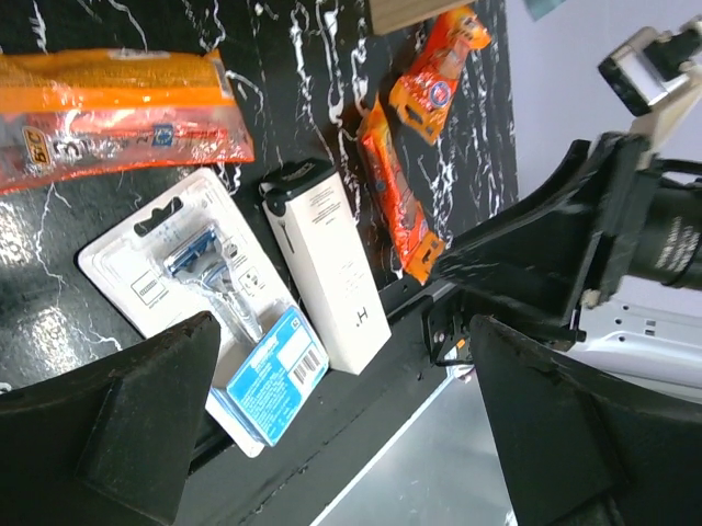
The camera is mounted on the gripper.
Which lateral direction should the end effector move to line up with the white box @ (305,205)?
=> left
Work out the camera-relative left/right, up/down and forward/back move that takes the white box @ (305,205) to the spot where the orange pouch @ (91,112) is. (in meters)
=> left 0.094, up 0.032 and back 0.102
